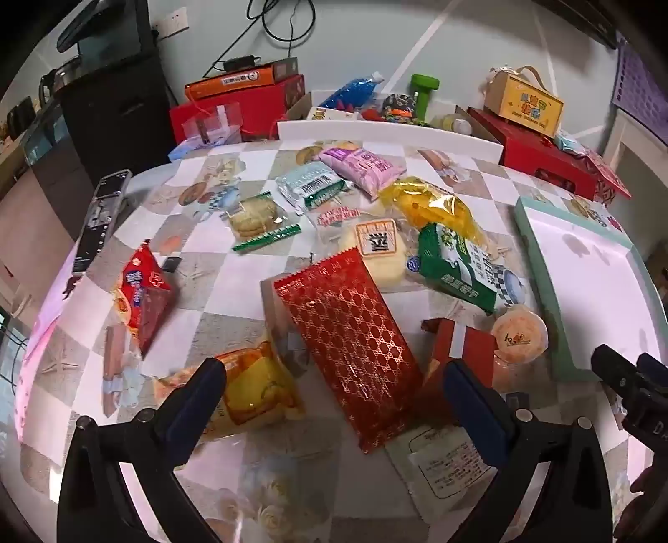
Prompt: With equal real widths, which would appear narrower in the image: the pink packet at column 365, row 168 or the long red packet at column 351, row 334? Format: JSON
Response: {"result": "the pink packet"}

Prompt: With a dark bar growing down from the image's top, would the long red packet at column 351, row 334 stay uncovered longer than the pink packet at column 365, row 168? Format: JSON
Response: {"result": "yes"}

